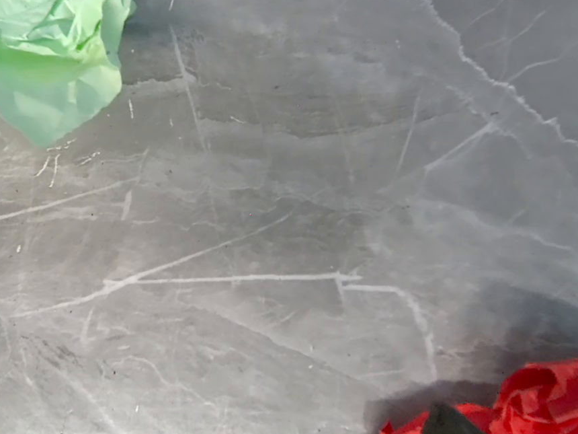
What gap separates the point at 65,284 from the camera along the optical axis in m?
0.173

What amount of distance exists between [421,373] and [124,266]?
0.384 feet

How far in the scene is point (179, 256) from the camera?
0.578 feet

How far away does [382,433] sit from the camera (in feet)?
0.564

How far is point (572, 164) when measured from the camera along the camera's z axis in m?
0.185

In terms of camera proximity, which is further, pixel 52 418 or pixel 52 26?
pixel 52 418

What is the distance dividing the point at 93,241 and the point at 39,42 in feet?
0.247

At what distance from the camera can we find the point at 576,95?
0.185 metres

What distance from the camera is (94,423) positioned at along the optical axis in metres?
0.174

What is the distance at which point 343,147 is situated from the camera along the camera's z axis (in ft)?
0.590

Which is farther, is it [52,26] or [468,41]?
[468,41]

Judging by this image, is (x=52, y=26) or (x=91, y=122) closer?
(x=52, y=26)

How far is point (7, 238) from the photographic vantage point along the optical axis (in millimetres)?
172

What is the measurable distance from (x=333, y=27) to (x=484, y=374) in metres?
0.131

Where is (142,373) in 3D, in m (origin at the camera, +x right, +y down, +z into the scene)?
(-0.059, 0.057, 0.175)

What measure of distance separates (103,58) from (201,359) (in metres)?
0.111

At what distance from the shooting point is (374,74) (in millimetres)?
181

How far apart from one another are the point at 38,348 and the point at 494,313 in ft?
0.570

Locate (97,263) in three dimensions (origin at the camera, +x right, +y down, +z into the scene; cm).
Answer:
(-7.8, 1.7, 17.4)

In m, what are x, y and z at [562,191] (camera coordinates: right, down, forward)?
(0.095, -0.010, 0.185)
